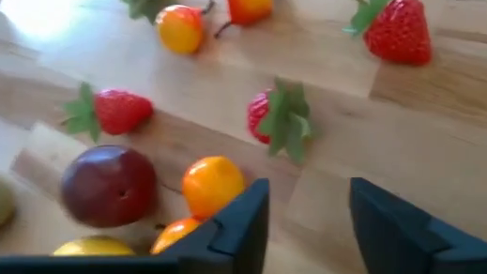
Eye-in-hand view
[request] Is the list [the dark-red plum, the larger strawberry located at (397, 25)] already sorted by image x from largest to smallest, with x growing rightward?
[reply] no
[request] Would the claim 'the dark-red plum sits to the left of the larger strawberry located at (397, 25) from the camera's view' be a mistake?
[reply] no
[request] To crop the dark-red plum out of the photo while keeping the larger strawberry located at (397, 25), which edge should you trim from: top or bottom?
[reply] bottom
